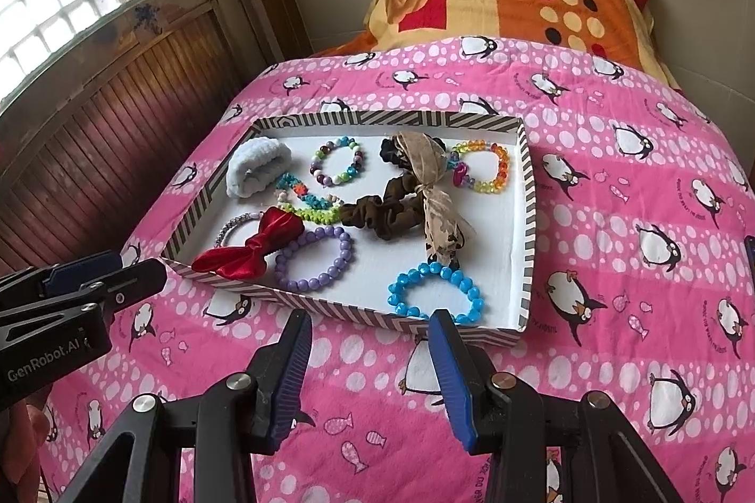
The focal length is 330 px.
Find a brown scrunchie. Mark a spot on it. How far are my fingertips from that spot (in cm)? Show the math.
Where the fingertips would meet: at (367, 325), depth ≈ 12.9 cm
Brown scrunchie: at (389, 216), depth ≈ 27.1 cm
Forward = object depth - fingertip depth = 27.1 - 12.9 = 14.2 cm
Right of the fingertips ≈ 1.9 cm
Down from the fingertips ≈ -5.2 cm
Total distance = √(forward² + right² + down²) = √(14.2² + 1.9² + (-5.2)²) = 15.2 cm
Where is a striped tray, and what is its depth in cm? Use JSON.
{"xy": [392, 121], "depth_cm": 34.7}
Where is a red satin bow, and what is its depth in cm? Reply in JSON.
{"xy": [244, 262], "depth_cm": 24.7}
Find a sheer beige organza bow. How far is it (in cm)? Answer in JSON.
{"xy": [428, 159], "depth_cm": 26.9}
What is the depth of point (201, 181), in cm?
39.0
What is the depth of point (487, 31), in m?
0.40
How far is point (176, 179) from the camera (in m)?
0.41
